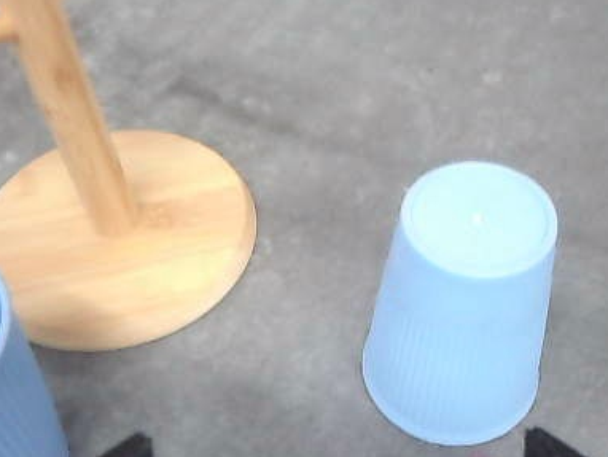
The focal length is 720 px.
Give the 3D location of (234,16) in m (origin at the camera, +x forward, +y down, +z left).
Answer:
(0.544, -0.154, 0.050)

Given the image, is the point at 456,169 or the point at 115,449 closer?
the point at 115,449

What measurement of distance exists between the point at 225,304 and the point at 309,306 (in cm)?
4.4

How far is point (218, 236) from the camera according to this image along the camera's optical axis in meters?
0.387

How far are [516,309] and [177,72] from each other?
1.059 feet

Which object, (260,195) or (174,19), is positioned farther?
(174,19)

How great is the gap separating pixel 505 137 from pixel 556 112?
0.139 ft

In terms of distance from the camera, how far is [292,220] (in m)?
0.411

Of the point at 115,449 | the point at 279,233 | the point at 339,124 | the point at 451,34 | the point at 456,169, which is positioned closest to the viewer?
the point at 115,449

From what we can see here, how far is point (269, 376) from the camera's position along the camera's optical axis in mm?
345

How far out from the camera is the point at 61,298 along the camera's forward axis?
1.203 feet

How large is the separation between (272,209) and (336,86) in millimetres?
115

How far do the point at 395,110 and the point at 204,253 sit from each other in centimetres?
16.8

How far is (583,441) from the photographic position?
31.5cm

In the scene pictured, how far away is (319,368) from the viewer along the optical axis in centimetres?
34.7

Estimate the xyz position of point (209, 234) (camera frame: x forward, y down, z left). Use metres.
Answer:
(0.387, 0.004, 0.050)

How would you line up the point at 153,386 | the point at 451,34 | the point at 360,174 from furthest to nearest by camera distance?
the point at 451,34 → the point at 360,174 → the point at 153,386

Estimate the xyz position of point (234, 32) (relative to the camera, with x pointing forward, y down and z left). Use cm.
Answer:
(53.2, -13.9, 4.9)

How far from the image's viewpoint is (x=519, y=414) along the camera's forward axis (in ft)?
1.044

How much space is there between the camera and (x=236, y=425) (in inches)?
12.97

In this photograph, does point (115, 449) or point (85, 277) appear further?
point (85, 277)

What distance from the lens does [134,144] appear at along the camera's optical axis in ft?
1.431

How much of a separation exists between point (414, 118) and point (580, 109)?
4.18 inches
